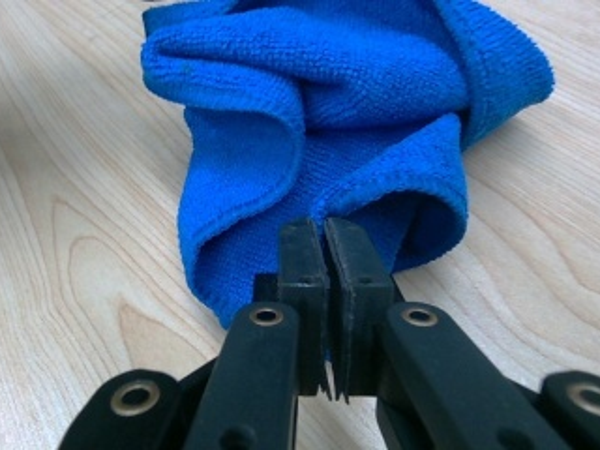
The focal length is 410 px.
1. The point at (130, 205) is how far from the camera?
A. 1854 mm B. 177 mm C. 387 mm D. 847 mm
B. 177 mm
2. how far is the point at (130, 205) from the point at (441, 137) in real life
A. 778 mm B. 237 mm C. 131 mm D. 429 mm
C. 131 mm
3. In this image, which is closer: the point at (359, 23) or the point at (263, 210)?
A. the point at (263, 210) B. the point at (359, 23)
A. the point at (263, 210)
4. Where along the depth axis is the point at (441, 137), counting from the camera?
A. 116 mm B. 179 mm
A. 116 mm
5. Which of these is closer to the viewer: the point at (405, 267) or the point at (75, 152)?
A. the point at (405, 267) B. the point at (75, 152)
A. the point at (405, 267)
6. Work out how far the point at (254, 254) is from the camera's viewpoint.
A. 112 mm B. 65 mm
A. 112 mm
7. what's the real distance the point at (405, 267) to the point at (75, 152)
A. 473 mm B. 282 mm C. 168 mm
C. 168 mm
